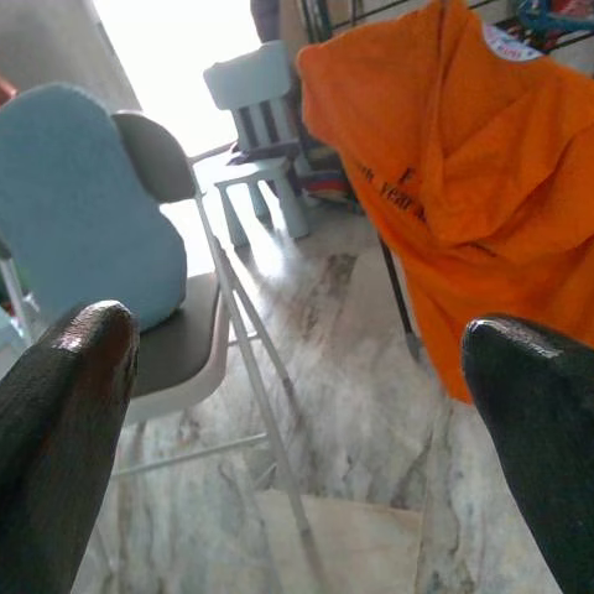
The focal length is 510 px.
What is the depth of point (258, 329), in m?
1.135
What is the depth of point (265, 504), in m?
1.015
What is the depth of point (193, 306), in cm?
92.6
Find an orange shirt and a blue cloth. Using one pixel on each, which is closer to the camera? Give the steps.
Orange shirt: at (509, 173), depth ≈ 53.1 cm
Blue cloth: at (55, 185), depth ≈ 86.0 cm
Comparison: 53.1 < 86.0
Answer: orange shirt
